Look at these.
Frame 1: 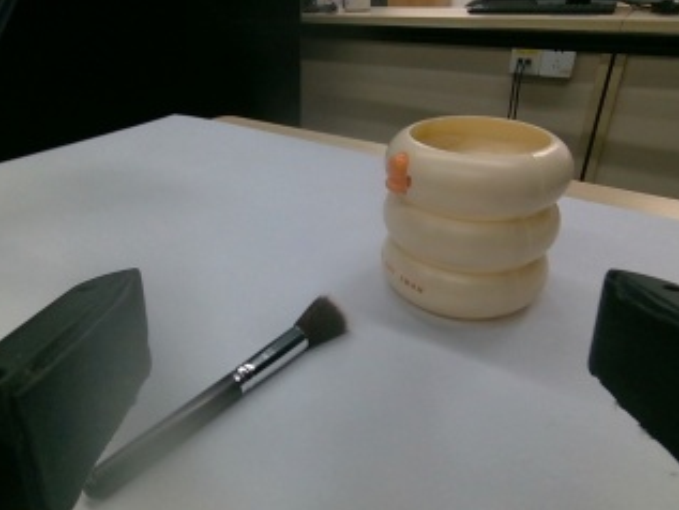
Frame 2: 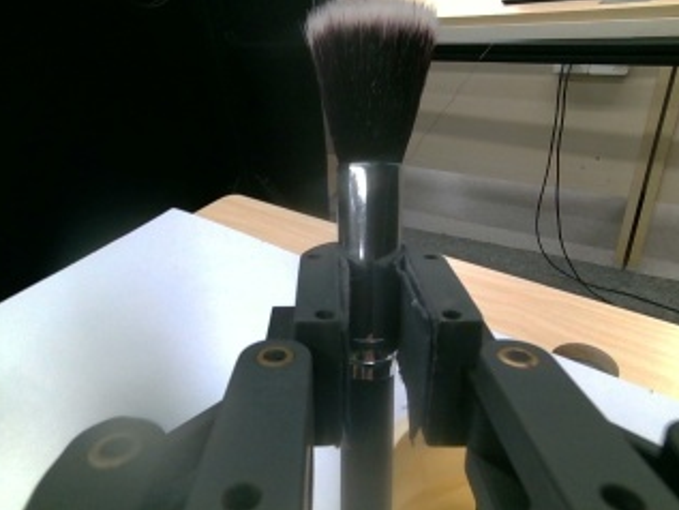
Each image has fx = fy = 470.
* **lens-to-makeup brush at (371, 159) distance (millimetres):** 77
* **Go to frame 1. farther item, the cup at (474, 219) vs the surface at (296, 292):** surface at (296, 292)
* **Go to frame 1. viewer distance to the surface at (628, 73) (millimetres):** 1278
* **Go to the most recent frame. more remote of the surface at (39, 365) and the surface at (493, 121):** surface at (493, 121)
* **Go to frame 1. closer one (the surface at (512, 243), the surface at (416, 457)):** surface at (416, 457)
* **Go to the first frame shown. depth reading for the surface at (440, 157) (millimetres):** 240
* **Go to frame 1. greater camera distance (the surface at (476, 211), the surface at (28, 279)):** surface at (28, 279)
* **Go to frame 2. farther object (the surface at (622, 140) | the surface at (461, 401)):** surface at (622, 140)
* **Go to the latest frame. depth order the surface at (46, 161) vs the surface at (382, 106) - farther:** surface at (46, 161)
